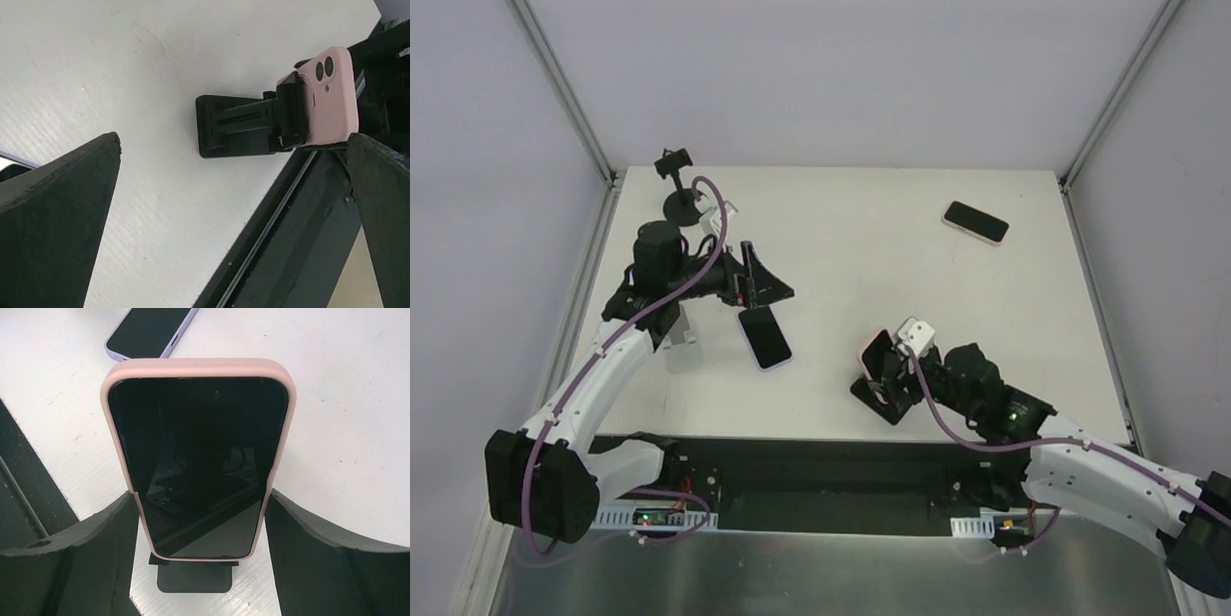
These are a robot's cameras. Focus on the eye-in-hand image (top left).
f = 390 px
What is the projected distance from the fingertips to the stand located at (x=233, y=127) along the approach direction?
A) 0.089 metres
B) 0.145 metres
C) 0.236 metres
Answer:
B
